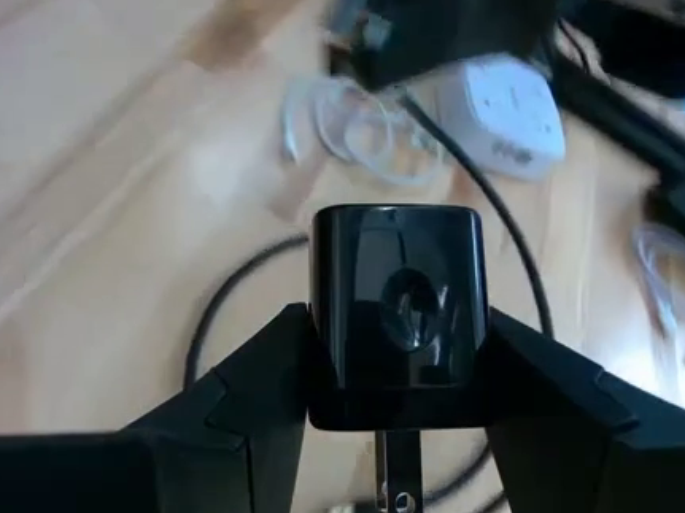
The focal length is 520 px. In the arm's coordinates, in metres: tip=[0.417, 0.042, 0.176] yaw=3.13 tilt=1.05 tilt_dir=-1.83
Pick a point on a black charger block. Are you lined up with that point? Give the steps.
Black charger block: at (394, 316)
Going straight down, the gripper lands at: (402, 330)
Offset right in the picture ≈ -0.011 m
Offset up in the picture ≈ -0.008 m (measured in the arm's xy plane; from this camera angle, the point appears above the landing spot)
Picture right, in the arm's axes = (cos(yaw), sin(yaw)) = (cos(3.13), sin(3.13)) = (-1.000, 0.012)
Picture up, in the arm's axes = (-sin(yaw), cos(yaw)) = (-0.012, -1.000)
Move = offset right × picture right + offset up × picture up = -0.011 × (-1.000, 0.012) + (-0.008) × (-0.012, -1.000) = (0.011, 0.008) m
Target = tip + move = (0.417, 0.042) + (0.011, 0.008) = (0.428, 0.050) m
Distance to move = √(0.011² + 0.008²) = 0.014 m
Lined up (within 0.02 m)? 0.014 < 0.02, so yes
